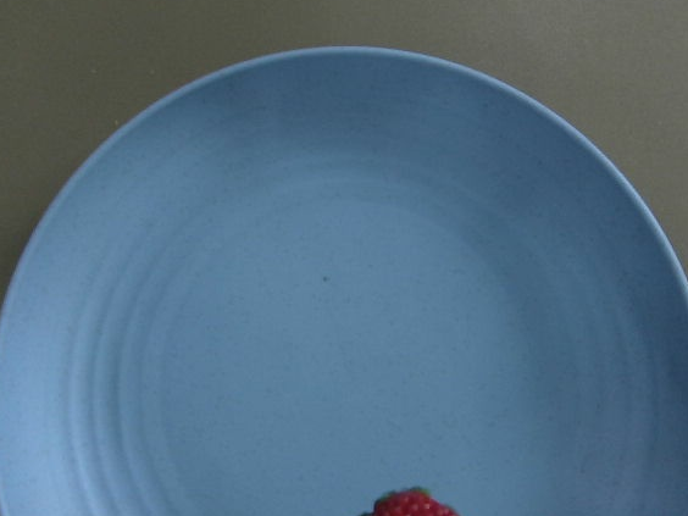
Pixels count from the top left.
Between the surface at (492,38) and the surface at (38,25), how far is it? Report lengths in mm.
About 181 millimetres

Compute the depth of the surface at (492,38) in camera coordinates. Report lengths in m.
About 0.213 metres

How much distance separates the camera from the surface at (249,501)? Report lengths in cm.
About 20.0 centimetres

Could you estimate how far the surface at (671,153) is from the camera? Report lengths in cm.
About 20.2 centimetres

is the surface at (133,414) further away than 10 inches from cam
No

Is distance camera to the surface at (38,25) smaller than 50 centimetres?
Yes

